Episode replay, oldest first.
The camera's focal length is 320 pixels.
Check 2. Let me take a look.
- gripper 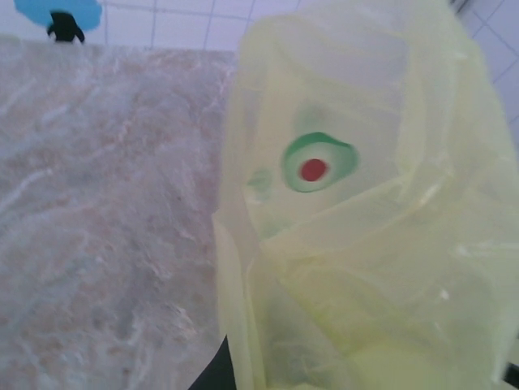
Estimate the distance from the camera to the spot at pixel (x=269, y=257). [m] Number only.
0.177
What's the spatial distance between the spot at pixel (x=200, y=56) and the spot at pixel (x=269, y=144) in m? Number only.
0.296
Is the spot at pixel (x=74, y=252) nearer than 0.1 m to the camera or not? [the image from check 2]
no
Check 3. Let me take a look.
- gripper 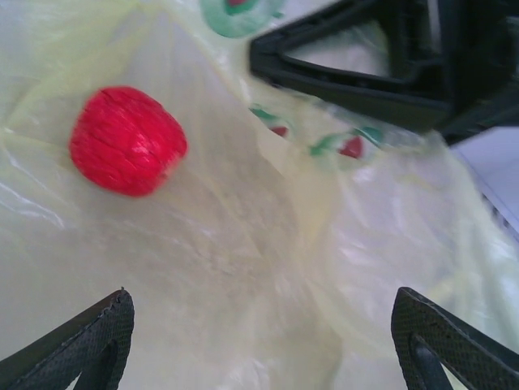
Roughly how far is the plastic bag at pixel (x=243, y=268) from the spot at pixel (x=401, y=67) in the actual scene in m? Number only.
0.173
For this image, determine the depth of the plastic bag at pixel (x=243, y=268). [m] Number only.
0.243
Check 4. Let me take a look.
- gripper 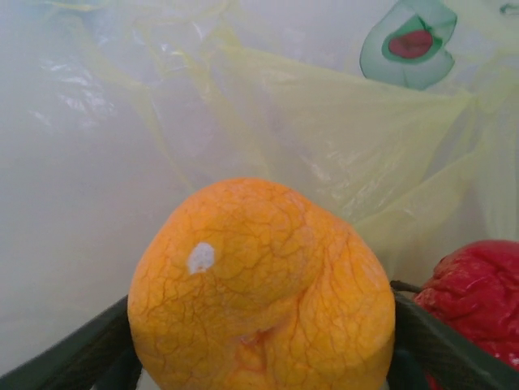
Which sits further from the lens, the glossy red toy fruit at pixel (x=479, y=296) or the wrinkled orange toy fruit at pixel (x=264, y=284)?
glossy red toy fruit
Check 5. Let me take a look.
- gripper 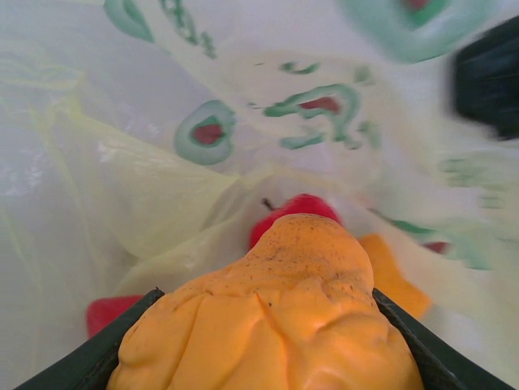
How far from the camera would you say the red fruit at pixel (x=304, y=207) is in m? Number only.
0.205
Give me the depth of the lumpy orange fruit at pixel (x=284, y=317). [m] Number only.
0.064
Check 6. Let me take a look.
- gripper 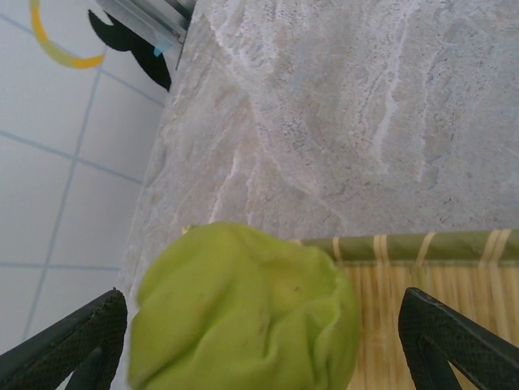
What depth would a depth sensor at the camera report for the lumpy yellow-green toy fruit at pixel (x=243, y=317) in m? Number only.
0.072
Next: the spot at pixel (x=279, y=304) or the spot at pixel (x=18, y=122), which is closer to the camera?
spot at pixel (x=279, y=304)
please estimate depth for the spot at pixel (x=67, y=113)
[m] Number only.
0.243
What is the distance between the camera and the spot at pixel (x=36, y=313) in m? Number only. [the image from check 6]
0.241
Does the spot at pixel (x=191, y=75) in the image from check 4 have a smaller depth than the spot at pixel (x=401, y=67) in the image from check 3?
no
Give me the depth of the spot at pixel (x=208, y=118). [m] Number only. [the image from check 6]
0.202
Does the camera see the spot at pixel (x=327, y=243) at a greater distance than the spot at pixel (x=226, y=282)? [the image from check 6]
yes
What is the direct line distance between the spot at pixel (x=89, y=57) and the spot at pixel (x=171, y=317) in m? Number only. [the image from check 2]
0.330
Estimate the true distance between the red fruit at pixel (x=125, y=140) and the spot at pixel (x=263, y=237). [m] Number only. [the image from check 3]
0.133
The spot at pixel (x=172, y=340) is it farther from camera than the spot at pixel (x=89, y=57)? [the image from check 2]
no
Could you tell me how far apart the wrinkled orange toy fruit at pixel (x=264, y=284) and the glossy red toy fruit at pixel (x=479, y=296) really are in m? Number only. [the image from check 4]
0.073
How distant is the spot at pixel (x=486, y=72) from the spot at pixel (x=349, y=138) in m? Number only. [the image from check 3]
0.055
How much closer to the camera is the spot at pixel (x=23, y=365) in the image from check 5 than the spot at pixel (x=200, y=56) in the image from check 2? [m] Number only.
0.281
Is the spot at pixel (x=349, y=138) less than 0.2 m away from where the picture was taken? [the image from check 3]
yes
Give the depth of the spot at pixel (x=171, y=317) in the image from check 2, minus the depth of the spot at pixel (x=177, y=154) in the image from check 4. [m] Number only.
0.049
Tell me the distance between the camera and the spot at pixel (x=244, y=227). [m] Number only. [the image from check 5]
0.249
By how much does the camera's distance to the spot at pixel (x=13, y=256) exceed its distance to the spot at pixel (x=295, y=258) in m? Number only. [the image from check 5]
0.109
